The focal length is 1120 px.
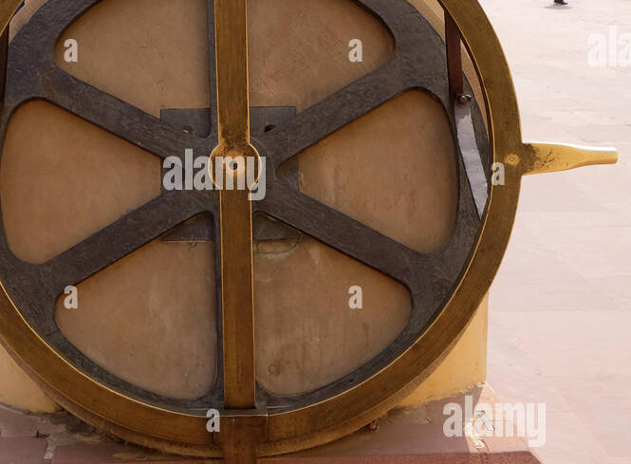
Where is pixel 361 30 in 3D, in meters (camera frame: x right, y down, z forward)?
(0.10, -0.43, 2.39)

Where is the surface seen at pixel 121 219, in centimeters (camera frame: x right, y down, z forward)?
(-39, -2, 223)

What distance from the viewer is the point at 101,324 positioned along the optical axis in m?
2.28

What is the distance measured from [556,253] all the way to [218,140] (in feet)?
12.2

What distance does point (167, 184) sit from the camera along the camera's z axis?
2233 mm

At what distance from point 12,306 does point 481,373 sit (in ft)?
3.73

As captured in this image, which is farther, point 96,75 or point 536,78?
point 536,78

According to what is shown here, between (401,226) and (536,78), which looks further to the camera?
(536,78)

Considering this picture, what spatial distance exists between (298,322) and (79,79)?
2.22 ft

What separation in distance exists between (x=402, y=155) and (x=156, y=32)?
1.90ft

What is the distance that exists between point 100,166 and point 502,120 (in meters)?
0.81

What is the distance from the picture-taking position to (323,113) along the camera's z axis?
7.48 ft

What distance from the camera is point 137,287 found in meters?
2.29

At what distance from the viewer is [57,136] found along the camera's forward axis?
229 cm

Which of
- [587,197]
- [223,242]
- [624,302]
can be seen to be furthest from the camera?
[587,197]

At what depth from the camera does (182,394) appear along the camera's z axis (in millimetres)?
2286

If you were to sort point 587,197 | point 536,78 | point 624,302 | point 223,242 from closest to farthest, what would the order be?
point 223,242 → point 624,302 → point 587,197 → point 536,78

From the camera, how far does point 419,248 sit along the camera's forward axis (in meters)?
2.38

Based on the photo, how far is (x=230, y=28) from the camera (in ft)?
6.96

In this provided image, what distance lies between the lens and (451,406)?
251 centimetres

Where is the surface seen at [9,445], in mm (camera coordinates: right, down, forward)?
(-635, 444, 2279)

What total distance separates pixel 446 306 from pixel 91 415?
2.38 feet
